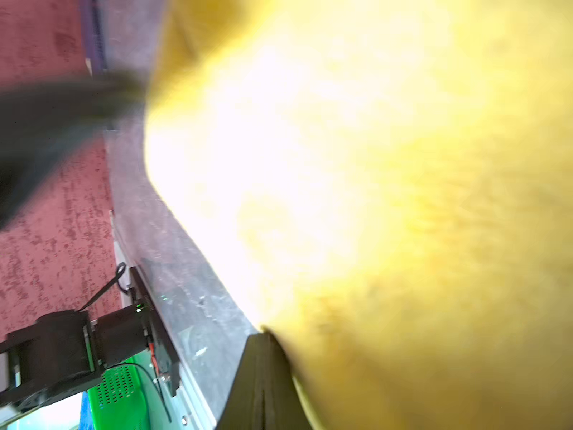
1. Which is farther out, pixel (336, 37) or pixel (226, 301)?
Pixel (226, 301), it's more distant.
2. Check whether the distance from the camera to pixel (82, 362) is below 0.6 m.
yes
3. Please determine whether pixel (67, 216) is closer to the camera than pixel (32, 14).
no
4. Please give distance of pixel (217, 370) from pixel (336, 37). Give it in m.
My estimate is 0.224 m.
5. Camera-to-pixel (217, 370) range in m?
The depth is 0.197 m.
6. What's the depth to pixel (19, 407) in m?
That's 0.210 m.
